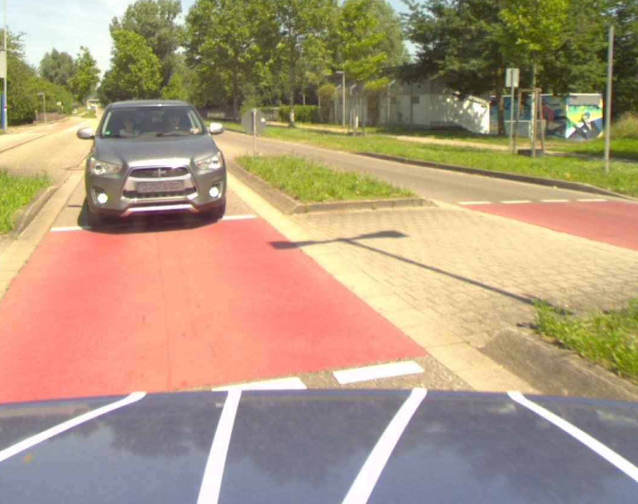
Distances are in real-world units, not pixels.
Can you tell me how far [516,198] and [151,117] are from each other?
6.67 m

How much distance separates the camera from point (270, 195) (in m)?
8.86

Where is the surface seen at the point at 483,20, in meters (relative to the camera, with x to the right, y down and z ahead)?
(8.83, -12.46, 29.13)

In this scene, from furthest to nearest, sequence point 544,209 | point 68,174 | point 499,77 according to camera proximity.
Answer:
point 499,77 > point 68,174 > point 544,209

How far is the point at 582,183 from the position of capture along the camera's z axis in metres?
11.0

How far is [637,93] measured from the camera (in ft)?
198

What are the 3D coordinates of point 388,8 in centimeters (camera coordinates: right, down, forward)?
(805, -2797, 6079)

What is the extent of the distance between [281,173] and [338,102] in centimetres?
3885

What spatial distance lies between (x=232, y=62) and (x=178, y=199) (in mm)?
44936

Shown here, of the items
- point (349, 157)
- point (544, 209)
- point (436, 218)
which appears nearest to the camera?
point (436, 218)

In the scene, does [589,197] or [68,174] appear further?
[68,174]

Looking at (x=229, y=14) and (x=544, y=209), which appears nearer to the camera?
(x=544, y=209)

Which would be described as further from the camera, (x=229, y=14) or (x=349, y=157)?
(x=229, y=14)

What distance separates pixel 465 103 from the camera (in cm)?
3605

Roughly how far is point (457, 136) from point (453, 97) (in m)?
6.90

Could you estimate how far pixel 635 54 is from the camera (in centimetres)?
5744

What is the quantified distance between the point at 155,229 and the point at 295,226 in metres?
1.87

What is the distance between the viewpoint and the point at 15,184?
9.50 m

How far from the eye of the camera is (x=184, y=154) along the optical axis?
662cm

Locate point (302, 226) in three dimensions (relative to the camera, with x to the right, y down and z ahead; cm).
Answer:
(-26, -35, 741)

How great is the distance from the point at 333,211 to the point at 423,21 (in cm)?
2460

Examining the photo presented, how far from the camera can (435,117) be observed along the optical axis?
116 feet

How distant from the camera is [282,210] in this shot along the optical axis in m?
8.01
